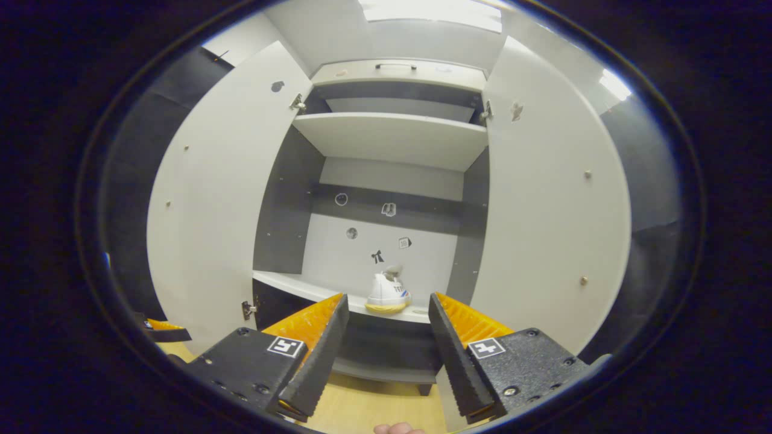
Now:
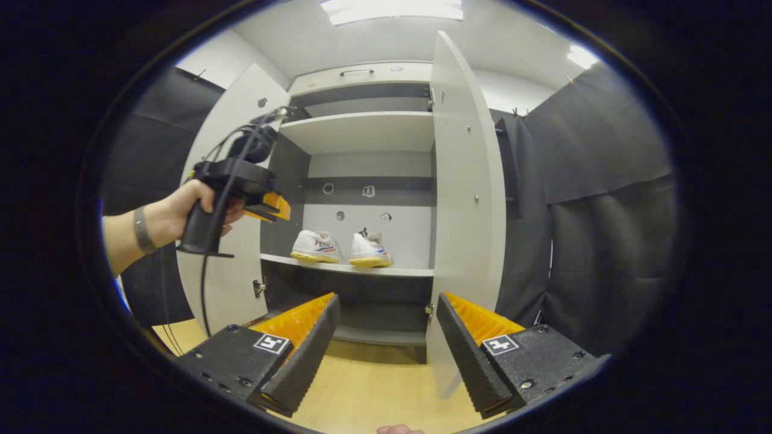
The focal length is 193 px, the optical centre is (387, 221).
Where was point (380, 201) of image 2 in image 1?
[401, 222]
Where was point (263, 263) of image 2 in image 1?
[255, 283]
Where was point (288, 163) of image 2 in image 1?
[298, 163]
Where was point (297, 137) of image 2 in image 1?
[312, 133]
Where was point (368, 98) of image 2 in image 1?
[405, 99]
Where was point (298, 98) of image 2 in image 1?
[321, 88]
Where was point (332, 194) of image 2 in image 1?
[345, 207]
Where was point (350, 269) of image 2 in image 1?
[364, 310]
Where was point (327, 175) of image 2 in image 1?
[343, 183]
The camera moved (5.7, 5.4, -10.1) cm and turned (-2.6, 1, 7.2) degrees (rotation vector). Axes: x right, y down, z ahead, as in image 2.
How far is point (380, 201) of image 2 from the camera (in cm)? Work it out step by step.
In image 1: (401, 222)
Lens distortion: small
Without the rotation = (401, 222) rotated by (2.6, -1, -7.2) degrees = (397, 212)
Disparity in x = 397 - 380 = 17 px
Pixels from centre = 397 - 387 = 10 px
Depth = (focal length × move right - pixels from centre × move ahead) / disparity = (193 × 5.7 - 10 × (-10.1)) / 17 = (1100.1 - (-101)) / 17 = 1201.1 / 17 = 70.7 cm
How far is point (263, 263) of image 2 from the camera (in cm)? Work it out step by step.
In image 1: (255, 283)
Lens distortion: too large to triangulate
Depth ≈ 45.3 cm
